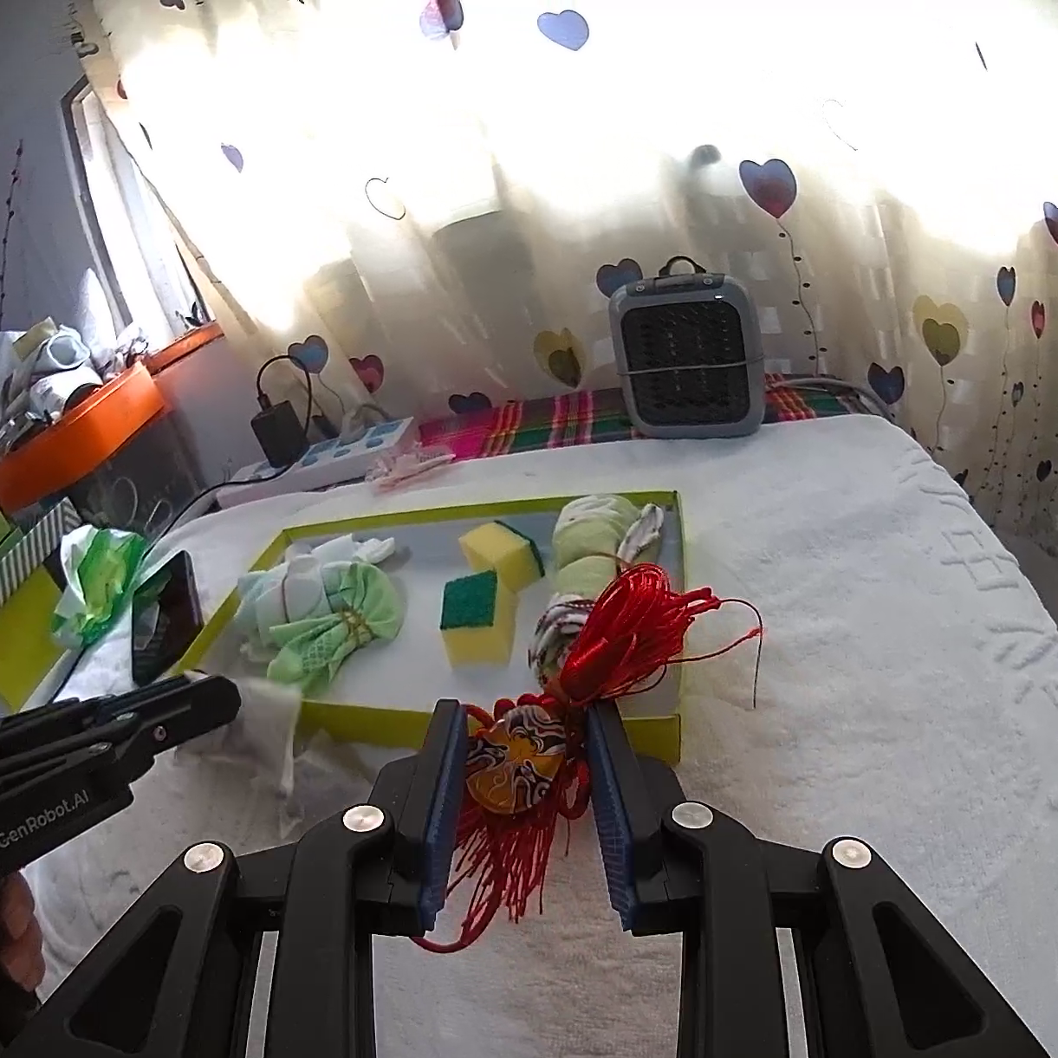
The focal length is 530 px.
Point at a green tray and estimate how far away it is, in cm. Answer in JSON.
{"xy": [663, 737], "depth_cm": 18.3}
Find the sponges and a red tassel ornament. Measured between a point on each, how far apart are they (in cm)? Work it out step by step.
Sponges: pixel (477, 620), depth ≈ 24.2 cm
Red tassel ornament: pixel (524, 763), depth ≈ 11.8 cm
Gap in the image plane ≈ 3.2 cm
Depth gap = 24.2 - 11.8 = 12.4 cm
Distance = √(gap in the image plane² + depth gap²) = √(3.2² + 12.4²) = 12.8 cm
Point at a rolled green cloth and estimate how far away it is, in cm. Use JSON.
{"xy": [593, 538], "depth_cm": 24.4}
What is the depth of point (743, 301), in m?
0.328
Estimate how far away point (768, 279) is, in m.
0.434
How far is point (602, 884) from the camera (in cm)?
16.6
